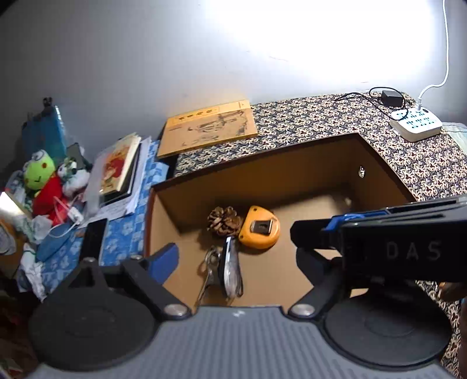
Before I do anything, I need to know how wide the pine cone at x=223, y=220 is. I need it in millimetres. 51 mm
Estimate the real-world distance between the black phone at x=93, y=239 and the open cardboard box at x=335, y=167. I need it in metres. 0.50 m
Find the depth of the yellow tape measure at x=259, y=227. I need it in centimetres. 31 cm
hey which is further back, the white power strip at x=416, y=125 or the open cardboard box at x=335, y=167 the white power strip
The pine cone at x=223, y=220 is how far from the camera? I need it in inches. 12 in
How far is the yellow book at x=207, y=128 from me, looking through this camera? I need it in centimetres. 52 cm
